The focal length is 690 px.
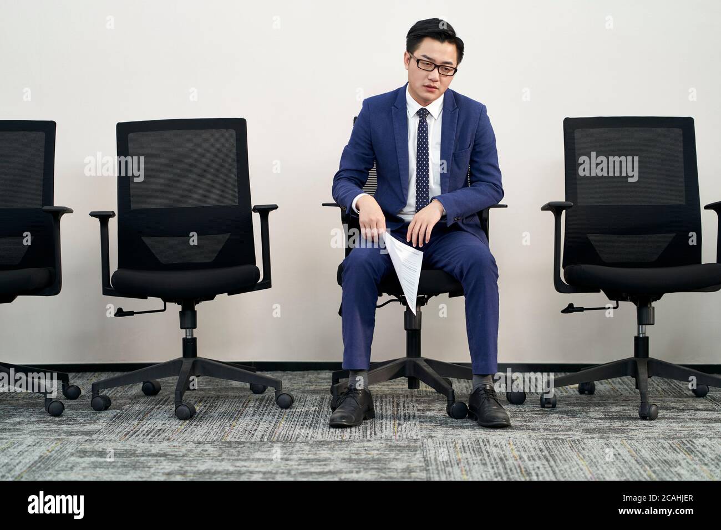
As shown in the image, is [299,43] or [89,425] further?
[299,43]

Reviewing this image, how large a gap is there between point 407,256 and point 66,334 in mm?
1726

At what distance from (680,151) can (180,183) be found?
183 cm

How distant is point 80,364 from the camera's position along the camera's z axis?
303 cm

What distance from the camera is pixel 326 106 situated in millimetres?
2945

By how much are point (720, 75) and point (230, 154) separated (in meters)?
2.06

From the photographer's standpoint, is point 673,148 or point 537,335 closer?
point 673,148

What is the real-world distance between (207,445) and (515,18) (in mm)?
2132

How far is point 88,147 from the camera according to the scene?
2.97 m

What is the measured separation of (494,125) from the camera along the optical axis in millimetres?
2932

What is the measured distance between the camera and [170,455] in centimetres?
180

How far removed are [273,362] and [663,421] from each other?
1.60m

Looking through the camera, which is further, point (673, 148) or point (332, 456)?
point (673, 148)

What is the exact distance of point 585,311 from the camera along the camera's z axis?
2955mm

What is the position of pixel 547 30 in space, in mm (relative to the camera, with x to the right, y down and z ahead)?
(788, -989, 2896)

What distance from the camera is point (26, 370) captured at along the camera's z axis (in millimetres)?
2438

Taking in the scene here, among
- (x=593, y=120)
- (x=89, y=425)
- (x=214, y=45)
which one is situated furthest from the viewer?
(x=214, y=45)

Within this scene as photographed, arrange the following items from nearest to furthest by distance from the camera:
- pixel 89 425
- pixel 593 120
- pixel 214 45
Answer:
pixel 89 425 < pixel 593 120 < pixel 214 45

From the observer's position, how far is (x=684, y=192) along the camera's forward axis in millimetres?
2504

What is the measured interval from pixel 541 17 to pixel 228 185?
151cm

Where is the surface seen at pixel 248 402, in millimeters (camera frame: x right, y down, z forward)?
(-397, 487, 2424)

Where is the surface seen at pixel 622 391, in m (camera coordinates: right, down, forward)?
(0.98, 0.47, 2.57)

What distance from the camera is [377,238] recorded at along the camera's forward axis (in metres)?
2.13
